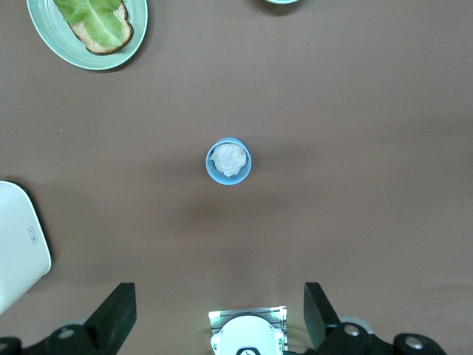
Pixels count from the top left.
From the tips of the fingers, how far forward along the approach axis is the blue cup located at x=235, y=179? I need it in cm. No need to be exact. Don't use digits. Thirty-seven centimetres.
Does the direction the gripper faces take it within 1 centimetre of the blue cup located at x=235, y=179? No.
